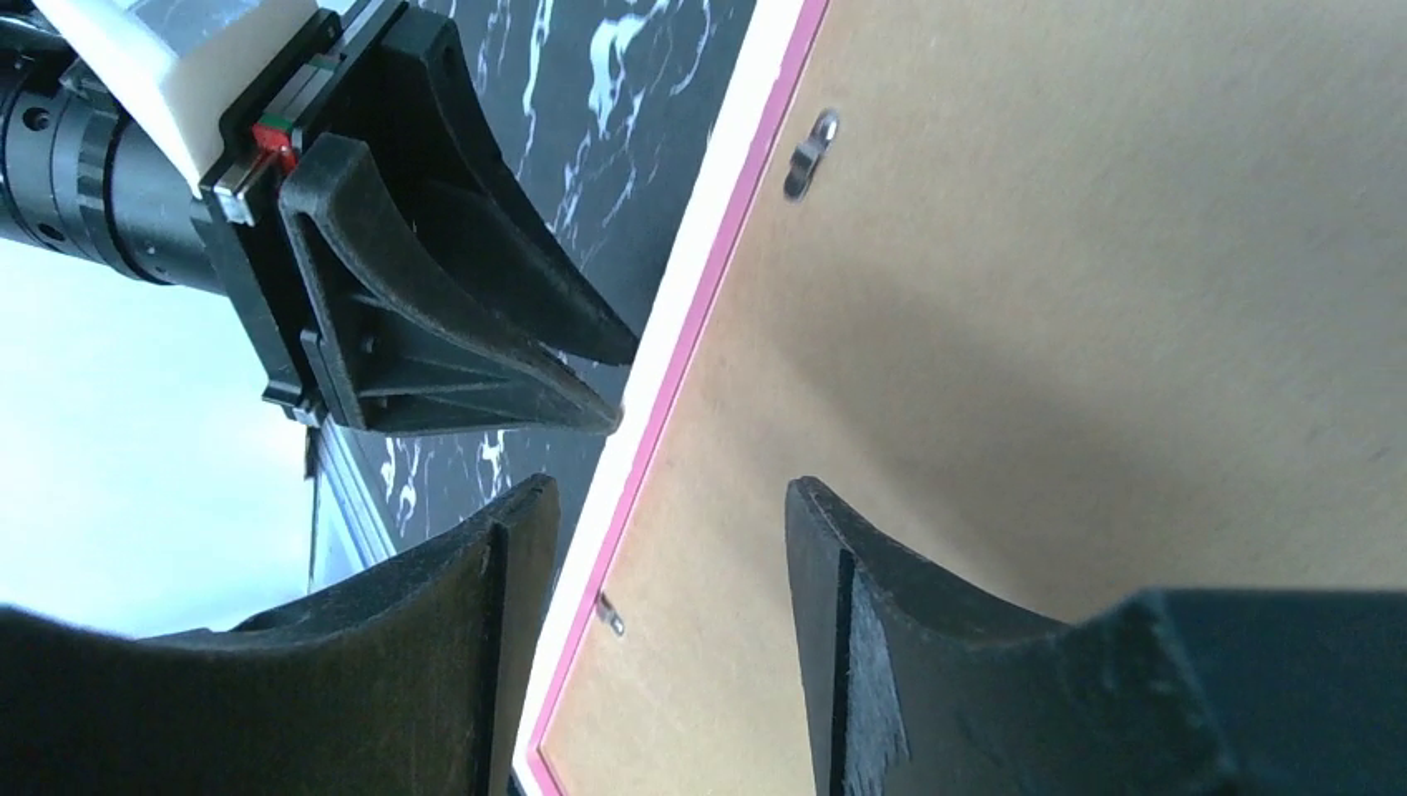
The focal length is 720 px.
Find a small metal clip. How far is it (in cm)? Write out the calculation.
Pixel: (813, 148)
Edge pixels: (786, 196), (832, 110)
Apparent size = √((832 − 786)² + (196 − 110)²) = 98 px
Real size ≈ 2.4 cm
Distance from the camera = focal length × real size ÷ apparent size = 720 × 2.4 ÷ 98 = 17.6 cm
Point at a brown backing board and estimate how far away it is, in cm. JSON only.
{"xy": [1057, 330], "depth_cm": 14.7}
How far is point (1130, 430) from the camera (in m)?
0.140
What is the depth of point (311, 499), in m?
0.700
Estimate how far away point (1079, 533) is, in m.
0.148
